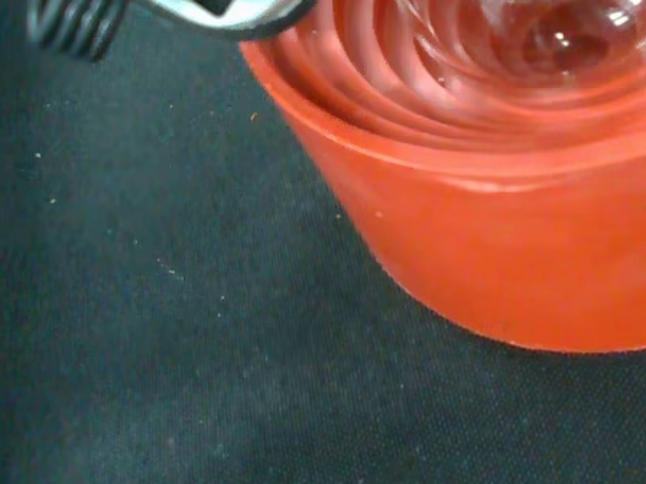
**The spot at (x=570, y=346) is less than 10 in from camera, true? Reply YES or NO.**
YES

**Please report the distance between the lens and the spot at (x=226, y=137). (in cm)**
19.0

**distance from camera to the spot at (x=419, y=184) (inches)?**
4.2

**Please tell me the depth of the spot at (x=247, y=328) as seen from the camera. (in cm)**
16.2

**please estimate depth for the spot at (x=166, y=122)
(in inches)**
7.8

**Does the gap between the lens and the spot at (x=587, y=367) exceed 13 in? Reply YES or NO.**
NO

